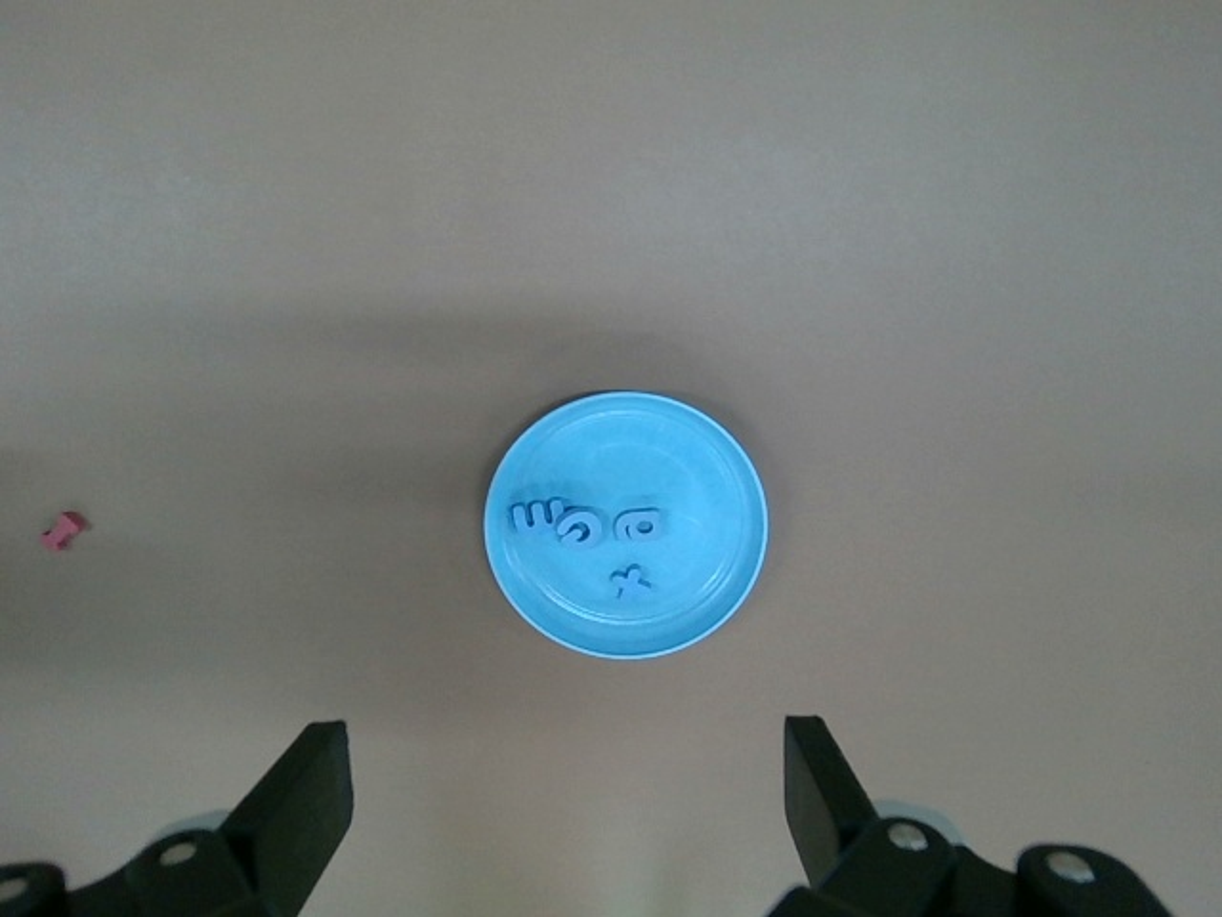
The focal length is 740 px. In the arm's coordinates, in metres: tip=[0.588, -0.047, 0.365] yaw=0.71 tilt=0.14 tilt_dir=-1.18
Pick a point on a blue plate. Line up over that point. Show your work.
Blue plate: pixel (716, 488)
Spot straight below the gripper: (616, 420)
Error right in the picture ≈ 0.071 m
Error up in the picture ≈ -0.051 m
Picture right, in the arm's axes = (cos(yaw), sin(yaw)) = (cos(0.71), sin(0.71)) = (0.758, 0.652)
Picture up, in the arm's axes = (-sin(yaw), cos(yaw)) = (-0.652, 0.758)
Move = error right × picture right + error up × picture up = 0.071 × (0.758, 0.652) + (-0.051) × (-0.652, 0.758) = (0.087, 0.008) m
Goal = tip + move = (0.588, -0.047) + (0.087, 0.008) = (0.675, -0.039) m
Distance to move = √(0.087² + 0.008²) = 0.087 m
Lined up before moving (within 0.02 m)? 0.087 ≥ 0.02, so no
